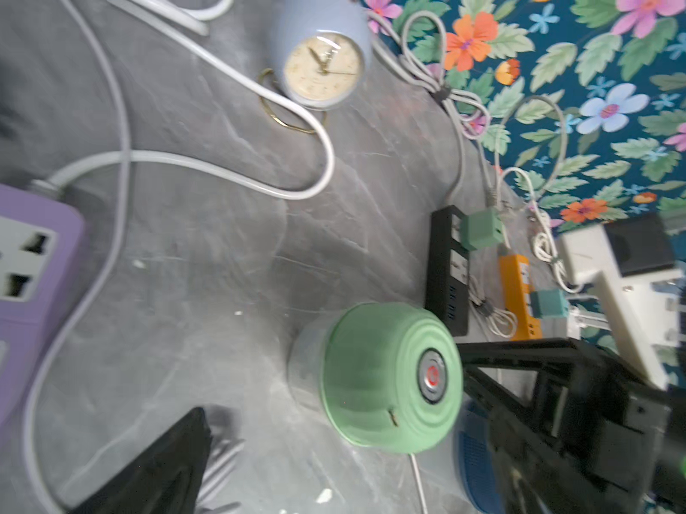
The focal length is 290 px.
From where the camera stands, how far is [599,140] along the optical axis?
506 millimetres

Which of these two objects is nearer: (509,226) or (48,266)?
(48,266)

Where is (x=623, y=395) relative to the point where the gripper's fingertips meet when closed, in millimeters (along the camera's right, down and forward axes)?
(134, 12, 41)

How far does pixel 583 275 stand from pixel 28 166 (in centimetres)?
32.2

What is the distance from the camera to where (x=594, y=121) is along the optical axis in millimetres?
476

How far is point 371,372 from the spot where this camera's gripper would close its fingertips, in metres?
0.047

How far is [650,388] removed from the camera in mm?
136

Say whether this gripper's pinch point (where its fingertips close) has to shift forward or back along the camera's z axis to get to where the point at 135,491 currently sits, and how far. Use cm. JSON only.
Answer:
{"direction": "back", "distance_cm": 3.0}

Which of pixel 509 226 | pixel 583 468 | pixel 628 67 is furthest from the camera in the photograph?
pixel 509 226

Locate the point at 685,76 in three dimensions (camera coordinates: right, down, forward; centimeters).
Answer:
(49.4, -24.3, 39.8)

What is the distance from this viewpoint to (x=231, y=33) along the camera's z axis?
26.6cm

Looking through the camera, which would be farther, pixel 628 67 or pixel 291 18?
pixel 628 67

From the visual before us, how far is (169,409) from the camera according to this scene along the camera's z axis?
18.2 cm

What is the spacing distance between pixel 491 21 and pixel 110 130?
1.522ft

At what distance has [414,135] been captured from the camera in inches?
16.38

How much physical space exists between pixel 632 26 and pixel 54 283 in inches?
24.91

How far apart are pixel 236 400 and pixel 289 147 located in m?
0.208

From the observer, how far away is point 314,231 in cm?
27.5

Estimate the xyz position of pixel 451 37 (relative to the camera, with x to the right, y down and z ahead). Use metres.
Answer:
(0.158, -0.298, 0.413)

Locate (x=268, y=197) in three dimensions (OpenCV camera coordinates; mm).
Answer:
(-65, -48, 254)

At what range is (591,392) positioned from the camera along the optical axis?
14.9 cm

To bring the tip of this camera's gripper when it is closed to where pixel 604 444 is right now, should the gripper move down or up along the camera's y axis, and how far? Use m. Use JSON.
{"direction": "down", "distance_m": 0.035}

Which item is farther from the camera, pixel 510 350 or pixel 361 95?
pixel 361 95

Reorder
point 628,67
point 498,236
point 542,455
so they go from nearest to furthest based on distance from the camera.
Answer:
point 542,455 < point 498,236 < point 628,67

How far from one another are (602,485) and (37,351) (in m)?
0.285

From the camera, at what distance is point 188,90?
0.232 m

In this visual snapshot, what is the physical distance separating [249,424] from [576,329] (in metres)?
0.696
